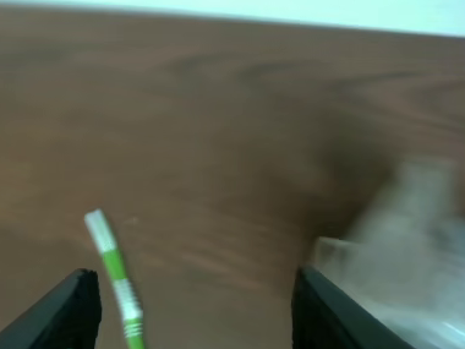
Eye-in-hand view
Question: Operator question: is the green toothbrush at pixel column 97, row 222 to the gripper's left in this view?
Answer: yep

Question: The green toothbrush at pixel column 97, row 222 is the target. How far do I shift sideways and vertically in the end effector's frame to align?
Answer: left by 0.094 metres, down by 0.187 metres

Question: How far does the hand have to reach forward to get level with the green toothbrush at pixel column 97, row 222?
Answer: 0.277 metres

